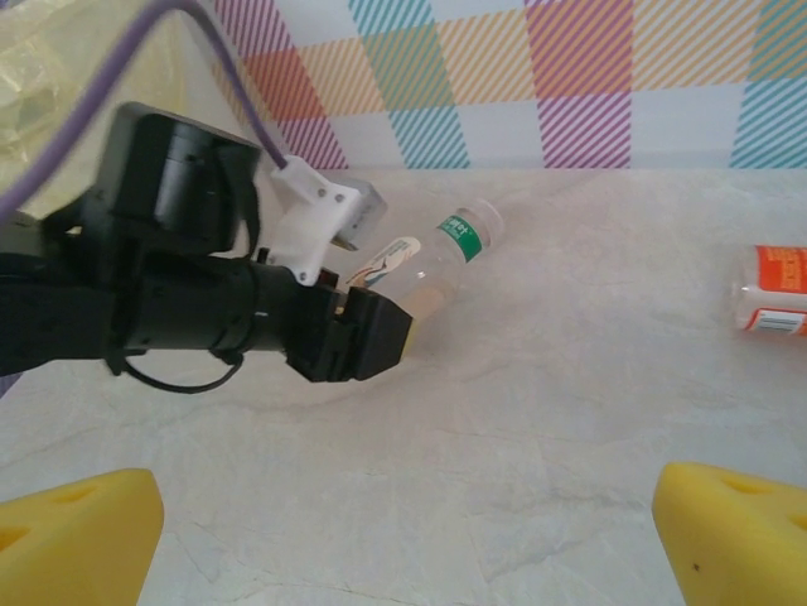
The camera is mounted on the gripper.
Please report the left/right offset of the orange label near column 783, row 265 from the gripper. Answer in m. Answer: 0.241 metres to the right to line up with the orange label near column 783, row 265.
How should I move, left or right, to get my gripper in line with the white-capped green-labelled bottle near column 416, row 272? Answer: right
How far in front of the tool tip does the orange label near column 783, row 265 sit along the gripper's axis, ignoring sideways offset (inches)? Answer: 8.7 inches ahead.
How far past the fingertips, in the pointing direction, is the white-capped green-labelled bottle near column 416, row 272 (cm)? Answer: 30.2 centimetres ahead.
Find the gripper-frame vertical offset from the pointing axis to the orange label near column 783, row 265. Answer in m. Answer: The up/down move of the end effector in its own frame that lines it up with the orange label near column 783, row 265 is 0.042 metres down.
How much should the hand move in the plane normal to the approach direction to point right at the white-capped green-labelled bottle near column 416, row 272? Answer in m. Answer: The sideways and vertical offset from the gripper's axis to the white-capped green-labelled bottle near column 416, row 272 is 0.012 metres to the right and 0.080 metres down.
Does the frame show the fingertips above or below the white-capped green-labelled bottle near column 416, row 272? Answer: In the frame, the fingertips are below the white-capped green-labelled bottle near column 416, row 272.
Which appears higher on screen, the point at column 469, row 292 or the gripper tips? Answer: In the picture, the point at column 469, row 292 appears higher than the gripper tips.
